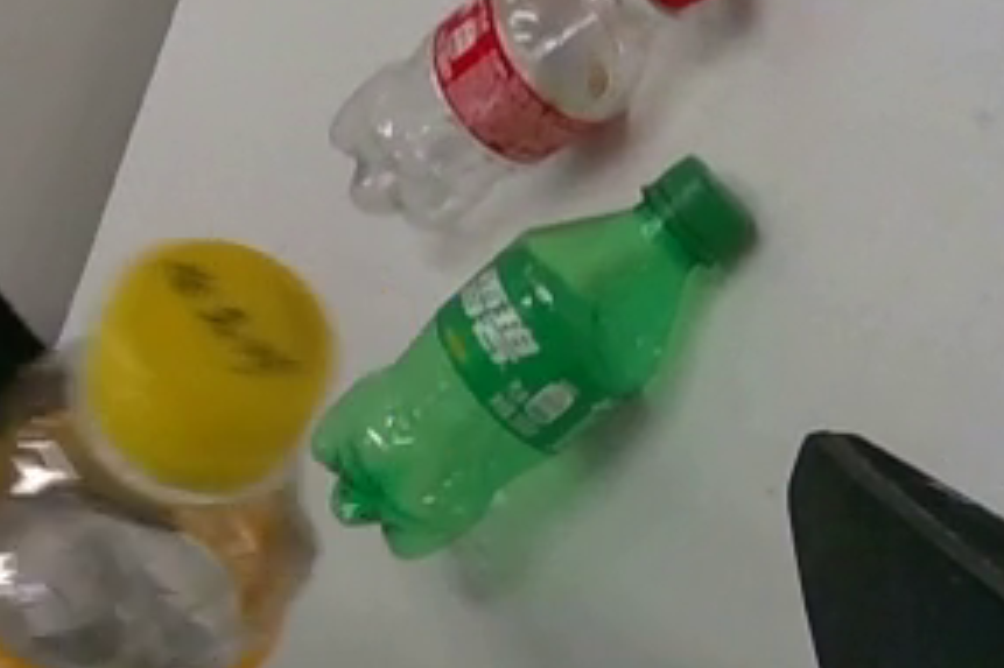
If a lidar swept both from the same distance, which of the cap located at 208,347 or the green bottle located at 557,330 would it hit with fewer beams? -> the cap
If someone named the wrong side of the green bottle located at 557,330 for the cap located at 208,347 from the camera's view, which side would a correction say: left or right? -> left
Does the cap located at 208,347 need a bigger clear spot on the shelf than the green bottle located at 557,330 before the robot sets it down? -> no
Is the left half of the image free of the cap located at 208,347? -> no
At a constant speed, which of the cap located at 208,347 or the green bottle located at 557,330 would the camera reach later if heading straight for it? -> the green bottle
